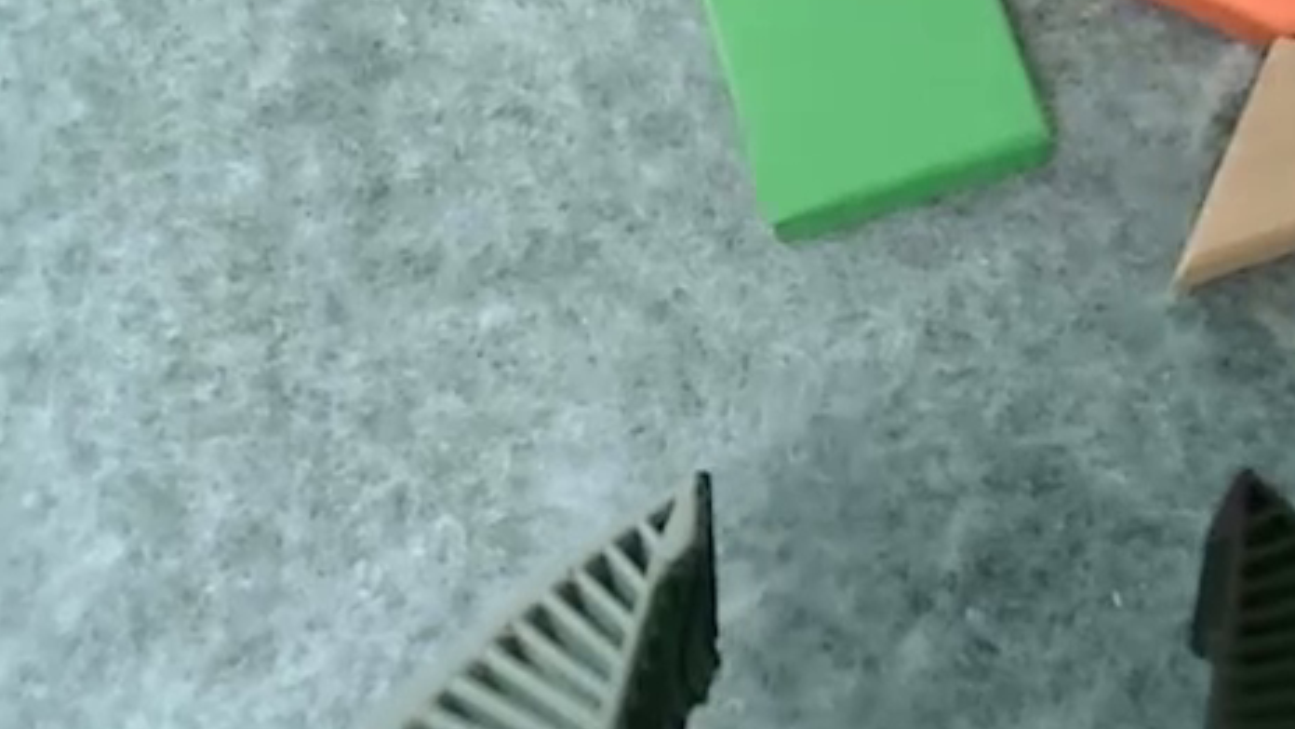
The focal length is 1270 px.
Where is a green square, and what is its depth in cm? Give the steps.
Location: (874, 65)
Endpoints: (734, 111), (1014, 25)
Apparent size = √((1014 - 734)² + (111 - 25)²) = 293 px
Actual size ≈ 3.3 cm
Depth = focal length × actual size / apparent size = 1270 × 3.3 / 293 = 14.3 cm
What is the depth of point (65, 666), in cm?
14.3
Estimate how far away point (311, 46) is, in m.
0.15
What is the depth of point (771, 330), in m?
0.14
